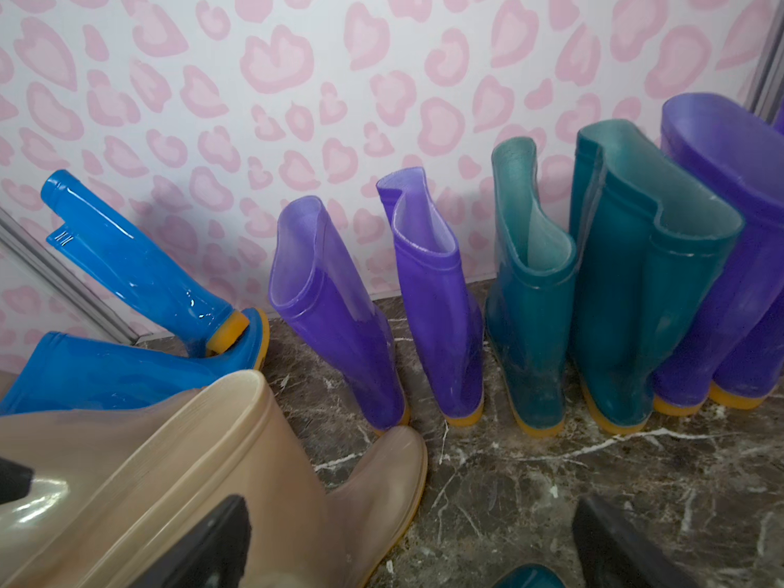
If the arm reached for the image centre instead of the glossy dark teal rubber boot at (528,307), which way would it need to shift to reach the glossy dark teal rubber boot at (528,307), left or right? right
If the gripper was sweeping leftward in the camera view to line up with the glossy dark teal rubber boot at (528,307) and stopped now, which describes its error, stopped short or overshot? overshot
